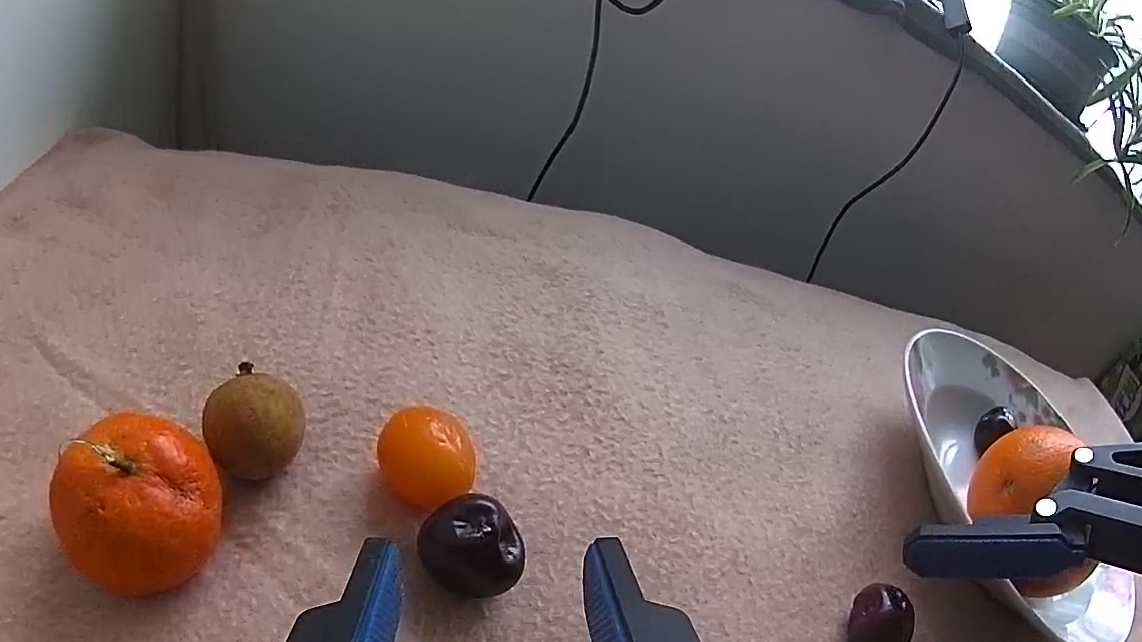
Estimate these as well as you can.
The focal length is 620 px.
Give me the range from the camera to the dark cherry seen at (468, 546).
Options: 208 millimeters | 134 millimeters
134 millimeters

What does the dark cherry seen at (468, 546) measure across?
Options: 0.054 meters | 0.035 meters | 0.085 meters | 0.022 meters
0.022 meters

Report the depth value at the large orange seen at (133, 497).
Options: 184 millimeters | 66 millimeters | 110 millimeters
110 millimeters

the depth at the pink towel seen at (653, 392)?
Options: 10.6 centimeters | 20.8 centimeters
20.8 centimeters

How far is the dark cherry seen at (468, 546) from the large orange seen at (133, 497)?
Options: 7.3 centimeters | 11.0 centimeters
7.3 centimeters

